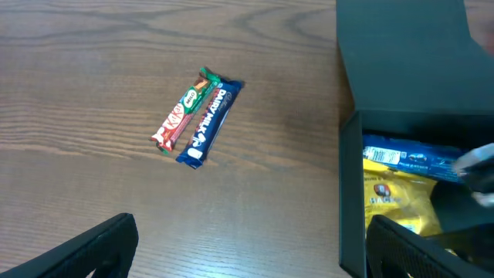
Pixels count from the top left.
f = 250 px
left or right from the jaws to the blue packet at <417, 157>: Right.
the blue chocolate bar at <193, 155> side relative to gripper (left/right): Left.
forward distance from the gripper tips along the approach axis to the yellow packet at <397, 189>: 0.162 metres.
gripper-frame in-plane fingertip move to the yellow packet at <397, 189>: 0.171 metres right; 0.106 metres down.
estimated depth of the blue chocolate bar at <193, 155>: 0.352 metres.
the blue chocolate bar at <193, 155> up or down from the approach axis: Down.
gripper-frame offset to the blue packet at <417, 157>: 0.204 metres right; 0.080 metres down; 0.189 metres forward.
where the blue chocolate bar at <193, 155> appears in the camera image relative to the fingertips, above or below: Above.
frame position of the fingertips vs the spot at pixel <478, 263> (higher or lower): Higher.
